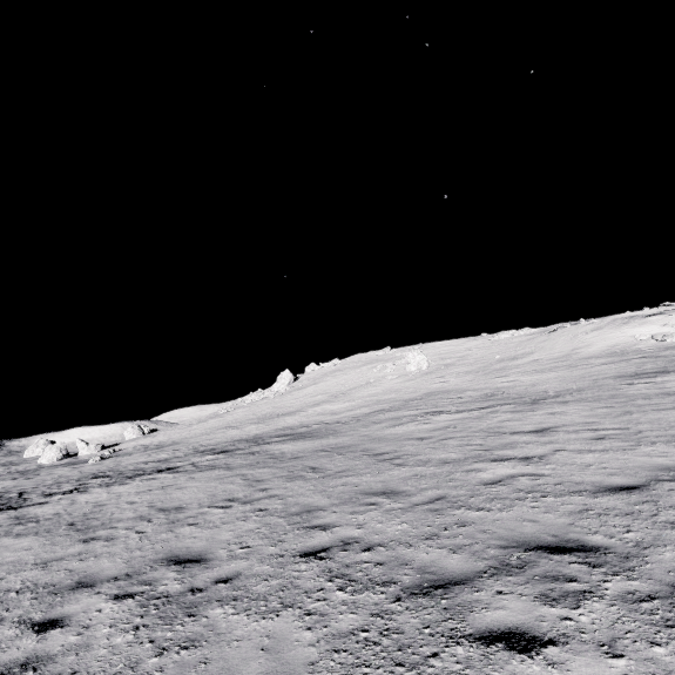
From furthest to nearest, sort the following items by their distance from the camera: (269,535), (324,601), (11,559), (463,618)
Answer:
1. (11,559)
2. (269,535)
3. (324,601)
4. (463,618)

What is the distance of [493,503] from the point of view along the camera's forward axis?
663cm

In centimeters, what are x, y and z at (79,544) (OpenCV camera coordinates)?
(-580, 468, 831)

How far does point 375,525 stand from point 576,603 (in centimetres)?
344

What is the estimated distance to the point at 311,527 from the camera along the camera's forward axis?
272 inches

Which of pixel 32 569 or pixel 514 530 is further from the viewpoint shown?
pixel 32 569

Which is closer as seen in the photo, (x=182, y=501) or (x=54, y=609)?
(x=54, y=609)

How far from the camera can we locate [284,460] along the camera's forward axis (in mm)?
14324

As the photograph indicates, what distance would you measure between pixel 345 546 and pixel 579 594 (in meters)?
3.23

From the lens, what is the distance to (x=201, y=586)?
17.4ft

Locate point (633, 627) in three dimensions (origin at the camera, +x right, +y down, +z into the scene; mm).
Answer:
(2602, 2563, 3179)

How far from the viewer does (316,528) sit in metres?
6.82

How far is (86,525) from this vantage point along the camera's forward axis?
9.83 meters

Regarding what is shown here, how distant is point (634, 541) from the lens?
457 centimetres

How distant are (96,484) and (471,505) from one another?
57.4 feet

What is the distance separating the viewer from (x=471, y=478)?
8.30m

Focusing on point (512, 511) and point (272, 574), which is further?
point (512, 511)

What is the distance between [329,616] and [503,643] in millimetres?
1817

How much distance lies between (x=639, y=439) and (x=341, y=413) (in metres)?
21.6

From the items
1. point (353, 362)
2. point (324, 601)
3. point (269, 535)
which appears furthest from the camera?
point (353, 362)

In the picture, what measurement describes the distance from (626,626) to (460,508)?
11.4 ft

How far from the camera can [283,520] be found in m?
7.59

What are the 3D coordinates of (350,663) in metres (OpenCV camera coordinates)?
(0.12, 2.99, 3.31)
